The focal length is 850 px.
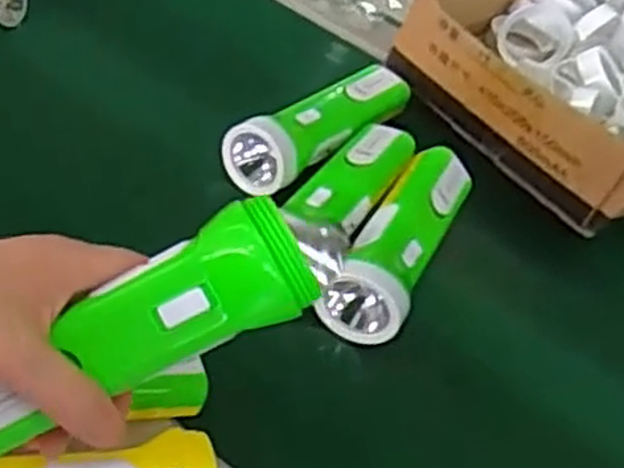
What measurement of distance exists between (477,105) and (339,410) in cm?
23.2

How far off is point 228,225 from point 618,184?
336 mm

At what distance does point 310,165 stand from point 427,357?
0.146 metres

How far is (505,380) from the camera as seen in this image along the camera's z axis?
584 mm

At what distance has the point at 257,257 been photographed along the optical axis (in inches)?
13.34

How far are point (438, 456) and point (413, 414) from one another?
0.031 meters

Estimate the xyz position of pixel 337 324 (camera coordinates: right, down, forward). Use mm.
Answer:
(11, 54, 528)

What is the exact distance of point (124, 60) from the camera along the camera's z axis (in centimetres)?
64.2

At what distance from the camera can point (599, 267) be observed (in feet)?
2.292

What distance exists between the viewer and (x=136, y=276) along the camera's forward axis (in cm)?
33.5

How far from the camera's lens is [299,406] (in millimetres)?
573

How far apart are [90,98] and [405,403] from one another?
333 mm

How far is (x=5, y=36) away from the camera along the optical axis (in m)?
0.628

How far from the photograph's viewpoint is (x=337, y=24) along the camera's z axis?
28.89 inches

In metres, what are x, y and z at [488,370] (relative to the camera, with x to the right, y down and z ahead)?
(0.103, 0.086, 0.582)

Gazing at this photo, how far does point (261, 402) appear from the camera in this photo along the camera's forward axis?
56.9cm

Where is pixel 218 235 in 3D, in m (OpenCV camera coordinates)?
(-0.038, 0.001, 0.340)
